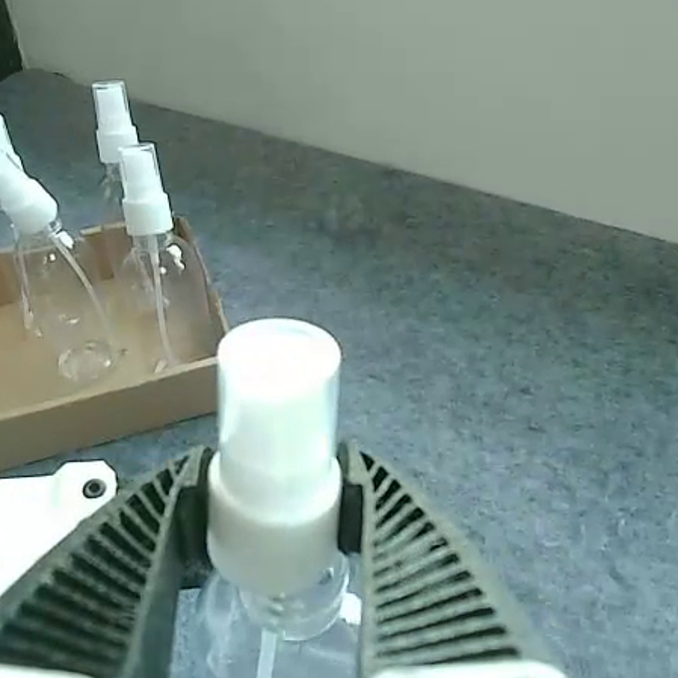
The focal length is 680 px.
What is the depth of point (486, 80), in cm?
48.1
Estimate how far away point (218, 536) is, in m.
0.12
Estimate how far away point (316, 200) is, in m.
0.53
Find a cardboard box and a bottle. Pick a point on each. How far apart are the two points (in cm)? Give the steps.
Cardboard box: at (8, 412), depth: about 34.1 cm
Bottle: at (280, 606), depth: about 12.9 cm
Offset in the image plane: about 13.6 cm
Depth offset = 34.1 - 12.9 = 21.2 cm
Total distance = sqrt(offset in the image plane^2 + depth offset^2) = sqrt(13.6^2 + 21.2^2) = 25.2 cm
